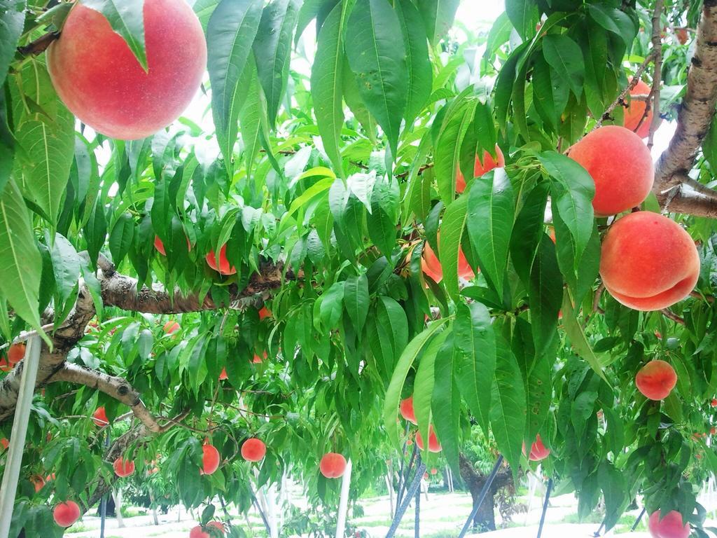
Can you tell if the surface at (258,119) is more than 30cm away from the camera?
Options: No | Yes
Yes
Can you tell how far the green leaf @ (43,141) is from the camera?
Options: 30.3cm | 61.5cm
61.5cm
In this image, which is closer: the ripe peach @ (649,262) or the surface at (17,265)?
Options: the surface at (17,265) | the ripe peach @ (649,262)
the surface at (17,265)
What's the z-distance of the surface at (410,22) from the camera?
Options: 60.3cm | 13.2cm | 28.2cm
60.3cm
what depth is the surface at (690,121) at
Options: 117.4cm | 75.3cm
75.3cm
